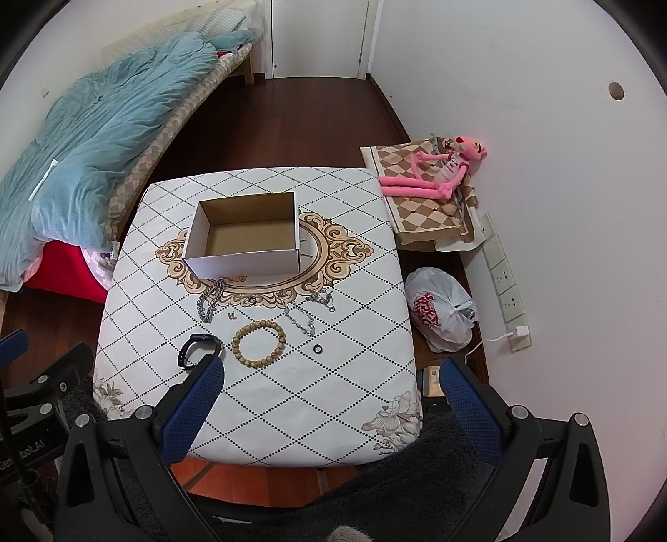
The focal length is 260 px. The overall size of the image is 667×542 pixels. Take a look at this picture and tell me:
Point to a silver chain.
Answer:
(209, 300)

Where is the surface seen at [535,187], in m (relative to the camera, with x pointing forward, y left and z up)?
(0.486, -0.538, 0.255)

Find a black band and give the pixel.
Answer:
[198, 350]

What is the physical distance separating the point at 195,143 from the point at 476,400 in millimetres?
1769

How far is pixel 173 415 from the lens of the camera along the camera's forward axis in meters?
0.064

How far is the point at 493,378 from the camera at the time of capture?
68.6cm

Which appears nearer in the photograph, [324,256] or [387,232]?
[324,256]

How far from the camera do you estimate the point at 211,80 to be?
2.975 ft

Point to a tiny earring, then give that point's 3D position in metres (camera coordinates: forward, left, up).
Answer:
[231,316], at (0.384, 0.158, -0.052)

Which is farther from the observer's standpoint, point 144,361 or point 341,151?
point 341,151

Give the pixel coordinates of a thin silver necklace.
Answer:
(303,314)

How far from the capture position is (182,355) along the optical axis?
1.112 feet

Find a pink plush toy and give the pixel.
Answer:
(438, 171)

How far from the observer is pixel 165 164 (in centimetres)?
117.6

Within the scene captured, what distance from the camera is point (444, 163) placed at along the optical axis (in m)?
0.866

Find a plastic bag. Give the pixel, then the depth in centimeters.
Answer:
(438, 313), 70.1 centimeters

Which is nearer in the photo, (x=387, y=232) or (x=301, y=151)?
(x=387, y=232)

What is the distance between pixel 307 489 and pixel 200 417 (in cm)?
78.5

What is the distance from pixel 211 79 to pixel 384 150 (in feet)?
3.207

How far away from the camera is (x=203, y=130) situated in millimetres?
1344

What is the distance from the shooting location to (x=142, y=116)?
519 millimetres

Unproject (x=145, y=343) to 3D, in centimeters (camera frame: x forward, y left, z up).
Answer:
(34.7, 31.8, -10.3)

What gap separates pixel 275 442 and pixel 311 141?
4.715 ft
